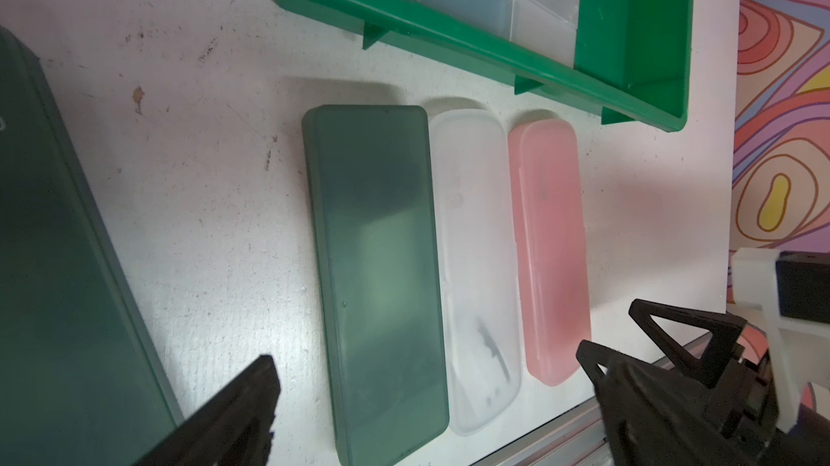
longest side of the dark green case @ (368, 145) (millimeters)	192
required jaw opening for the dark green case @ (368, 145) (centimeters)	7.0
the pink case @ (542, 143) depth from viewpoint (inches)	10.9
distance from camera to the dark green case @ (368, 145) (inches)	7.2
